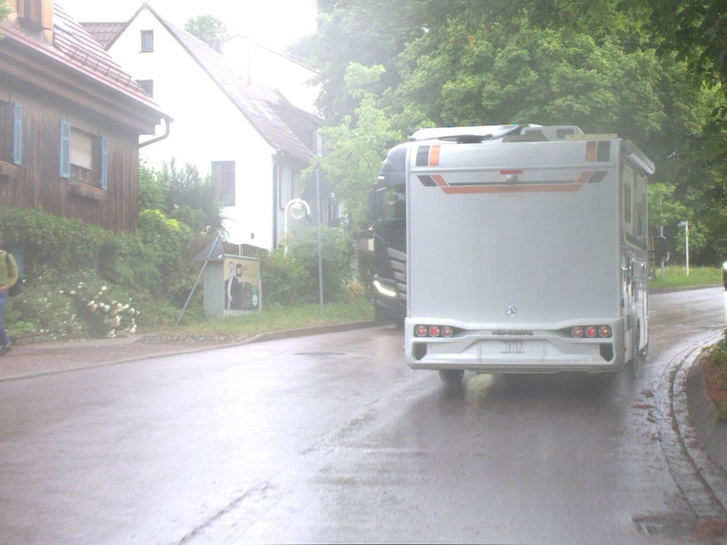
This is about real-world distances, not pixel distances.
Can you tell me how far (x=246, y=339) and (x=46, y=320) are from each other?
4.30m

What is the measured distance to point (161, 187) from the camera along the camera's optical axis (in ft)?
138

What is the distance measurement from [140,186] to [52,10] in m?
5.69

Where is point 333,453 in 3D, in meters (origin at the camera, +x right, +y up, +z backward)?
(-0.23, -1.40, -12.14)

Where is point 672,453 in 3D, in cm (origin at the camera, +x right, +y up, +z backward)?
(234, -136, -1178)

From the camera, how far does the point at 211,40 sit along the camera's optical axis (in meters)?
53.3

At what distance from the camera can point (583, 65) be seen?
41530mm

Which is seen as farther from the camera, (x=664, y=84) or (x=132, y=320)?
(x=664, y=84)

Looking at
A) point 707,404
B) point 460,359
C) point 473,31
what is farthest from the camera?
point 473,31

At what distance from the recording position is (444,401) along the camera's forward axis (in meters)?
15.5

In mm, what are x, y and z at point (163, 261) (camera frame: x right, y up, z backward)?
(-4449, 242, -34633)

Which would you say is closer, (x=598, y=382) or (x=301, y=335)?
(x=598, y=382)

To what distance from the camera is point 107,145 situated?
33.5 metres

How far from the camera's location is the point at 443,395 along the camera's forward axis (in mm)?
15488

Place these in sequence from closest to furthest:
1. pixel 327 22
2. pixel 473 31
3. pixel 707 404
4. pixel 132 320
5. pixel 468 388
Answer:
pixel 707 404, pixel 468 388, pixel 473 31, pixel 132 320, pixel 327 22

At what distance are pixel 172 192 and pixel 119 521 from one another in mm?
33764

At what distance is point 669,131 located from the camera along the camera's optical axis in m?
48.9

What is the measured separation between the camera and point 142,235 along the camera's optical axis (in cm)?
3471

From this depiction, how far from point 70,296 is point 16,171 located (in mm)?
2419

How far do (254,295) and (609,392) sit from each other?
20540 millimetres

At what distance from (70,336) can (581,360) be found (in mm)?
14368

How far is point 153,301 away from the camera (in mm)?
31702

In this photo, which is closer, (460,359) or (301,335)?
(460,359)
